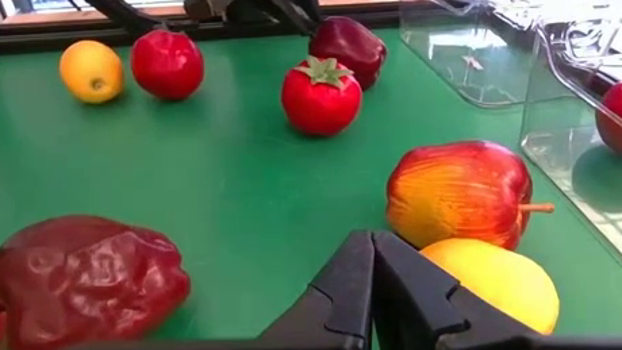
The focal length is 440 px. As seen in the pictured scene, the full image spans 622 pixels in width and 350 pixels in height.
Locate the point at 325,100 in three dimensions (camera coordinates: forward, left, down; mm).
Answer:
(372, -13, -63)

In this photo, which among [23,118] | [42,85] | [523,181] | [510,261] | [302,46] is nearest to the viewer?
[510,261]

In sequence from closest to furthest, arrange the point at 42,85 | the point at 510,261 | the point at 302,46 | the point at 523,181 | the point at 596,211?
the point at 510,261 < the point at 523,181 < the point at 596,211 < the point at 42,85 < the point at 302,46

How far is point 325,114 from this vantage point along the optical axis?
375 mm

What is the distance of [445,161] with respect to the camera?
25.4 centimetres

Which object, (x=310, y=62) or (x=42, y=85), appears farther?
(x=42, y=85)

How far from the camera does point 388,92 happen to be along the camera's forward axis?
477mm

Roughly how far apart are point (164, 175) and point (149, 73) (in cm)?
13.2

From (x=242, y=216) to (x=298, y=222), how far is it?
4.0 centimetres

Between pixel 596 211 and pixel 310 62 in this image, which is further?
pixel 310 62

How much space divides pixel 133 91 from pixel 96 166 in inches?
5.86

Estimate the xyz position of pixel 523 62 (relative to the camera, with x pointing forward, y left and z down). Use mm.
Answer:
(393, -196, -103)

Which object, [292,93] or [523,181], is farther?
[292,93]

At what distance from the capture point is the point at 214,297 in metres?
0.260

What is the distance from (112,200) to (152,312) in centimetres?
14.8

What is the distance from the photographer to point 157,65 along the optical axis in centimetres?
43.6

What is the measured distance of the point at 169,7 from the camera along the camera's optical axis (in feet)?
2.216

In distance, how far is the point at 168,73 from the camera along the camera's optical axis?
1.439 ft

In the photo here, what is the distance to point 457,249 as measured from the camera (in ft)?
0.722

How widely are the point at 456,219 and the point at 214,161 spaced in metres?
0.214

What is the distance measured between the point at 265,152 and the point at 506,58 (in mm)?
241

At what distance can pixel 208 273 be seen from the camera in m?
0.276

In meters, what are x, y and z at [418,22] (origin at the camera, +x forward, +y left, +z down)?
(0.540, -0.134, -0.190)
